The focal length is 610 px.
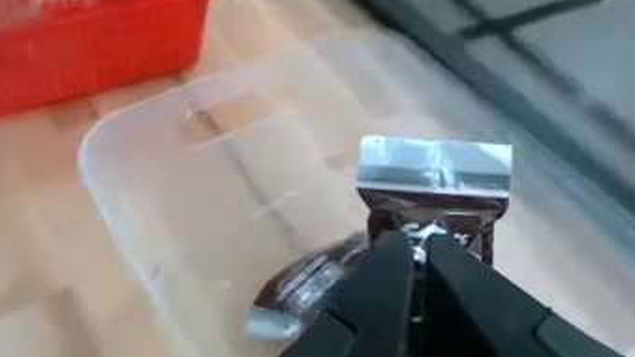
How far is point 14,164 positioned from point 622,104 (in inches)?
67.70

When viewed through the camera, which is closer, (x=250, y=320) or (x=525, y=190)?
(x=250, y=320)

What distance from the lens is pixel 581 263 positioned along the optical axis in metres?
0.280

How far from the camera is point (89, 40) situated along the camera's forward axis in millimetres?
317

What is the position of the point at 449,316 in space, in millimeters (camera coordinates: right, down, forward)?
(18, 19, 82)

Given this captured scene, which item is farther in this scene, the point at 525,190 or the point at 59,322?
the point at 525,190

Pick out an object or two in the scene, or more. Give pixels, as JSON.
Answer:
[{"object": "clear bin", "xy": [179, 177]}]

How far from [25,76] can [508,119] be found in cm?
25.3

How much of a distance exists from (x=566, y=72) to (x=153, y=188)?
1708mm

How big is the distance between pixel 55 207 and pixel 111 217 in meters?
0.027

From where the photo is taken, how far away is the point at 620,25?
6.361 ft

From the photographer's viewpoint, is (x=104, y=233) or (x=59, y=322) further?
(x=104, y=233)

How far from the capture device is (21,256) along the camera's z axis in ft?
0.905

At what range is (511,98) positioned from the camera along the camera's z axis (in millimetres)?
336

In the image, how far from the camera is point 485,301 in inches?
3.00

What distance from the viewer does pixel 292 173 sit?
31.4 centimetres

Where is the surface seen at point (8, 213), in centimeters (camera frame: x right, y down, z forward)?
(-14.0, 1.6, 29.1)

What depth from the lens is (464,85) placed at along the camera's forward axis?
358 millimetres
